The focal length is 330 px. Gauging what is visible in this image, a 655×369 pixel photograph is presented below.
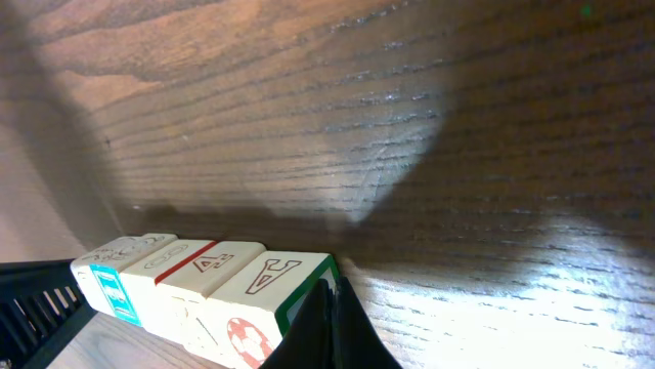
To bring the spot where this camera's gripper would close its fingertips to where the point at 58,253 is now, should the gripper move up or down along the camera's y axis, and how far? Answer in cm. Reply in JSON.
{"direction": "down", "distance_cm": 2.6}

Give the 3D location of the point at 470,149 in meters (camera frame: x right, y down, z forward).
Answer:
(0.032, -0.007, 0.073)

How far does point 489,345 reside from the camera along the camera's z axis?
88mm

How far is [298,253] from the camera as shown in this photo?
0.368 feet

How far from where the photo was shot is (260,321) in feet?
0.29

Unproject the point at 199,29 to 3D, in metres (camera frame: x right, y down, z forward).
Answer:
(-0.039, -0.048, 0.103)

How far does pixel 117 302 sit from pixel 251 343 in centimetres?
8.3

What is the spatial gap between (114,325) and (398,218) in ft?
0.95

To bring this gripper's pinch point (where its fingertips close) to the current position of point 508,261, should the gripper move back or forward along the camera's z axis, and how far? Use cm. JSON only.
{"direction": "back", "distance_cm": 1.7}

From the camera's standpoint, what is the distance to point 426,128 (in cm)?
7.7

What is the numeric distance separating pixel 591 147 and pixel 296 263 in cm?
8.1

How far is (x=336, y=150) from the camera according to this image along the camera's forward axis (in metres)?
0.09

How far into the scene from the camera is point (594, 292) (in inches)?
2.78

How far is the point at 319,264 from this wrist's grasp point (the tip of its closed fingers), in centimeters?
1.2

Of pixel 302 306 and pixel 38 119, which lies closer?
pixel 302 306

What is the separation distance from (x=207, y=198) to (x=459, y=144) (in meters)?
0.10

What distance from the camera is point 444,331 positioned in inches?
3.73

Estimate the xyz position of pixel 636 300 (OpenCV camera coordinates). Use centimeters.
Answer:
(6.3, 2.4, 6.7)

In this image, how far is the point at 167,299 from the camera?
0.376 feet

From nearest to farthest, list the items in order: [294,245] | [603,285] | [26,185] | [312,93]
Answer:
[603,285], [312,93], [294,245], [26,185]

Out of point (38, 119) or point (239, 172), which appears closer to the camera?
point (239, 172)

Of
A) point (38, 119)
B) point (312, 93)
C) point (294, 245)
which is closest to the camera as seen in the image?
point (312, 93)

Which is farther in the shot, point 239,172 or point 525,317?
point 239,172

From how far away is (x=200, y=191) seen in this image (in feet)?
0.44

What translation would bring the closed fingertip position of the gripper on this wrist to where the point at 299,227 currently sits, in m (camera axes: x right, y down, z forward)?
(-0.008, -0.020, 0.016)

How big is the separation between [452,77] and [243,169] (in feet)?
0.24

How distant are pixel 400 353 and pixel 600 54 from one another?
95 millimetres
